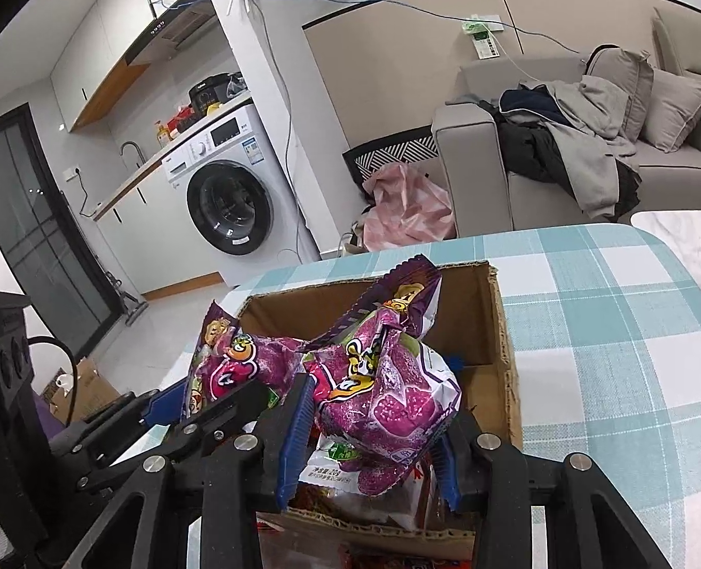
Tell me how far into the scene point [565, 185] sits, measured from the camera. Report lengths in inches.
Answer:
It's about 29.7 inches away.
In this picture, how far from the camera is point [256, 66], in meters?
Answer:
Looks like 1.039 meters.
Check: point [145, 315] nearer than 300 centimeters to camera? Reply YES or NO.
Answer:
YES.
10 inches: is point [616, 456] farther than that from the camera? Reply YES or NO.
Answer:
NO.
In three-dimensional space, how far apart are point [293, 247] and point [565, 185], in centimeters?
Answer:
approx 117.5 centimeters
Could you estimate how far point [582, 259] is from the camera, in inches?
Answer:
It's 11.8 inches away.
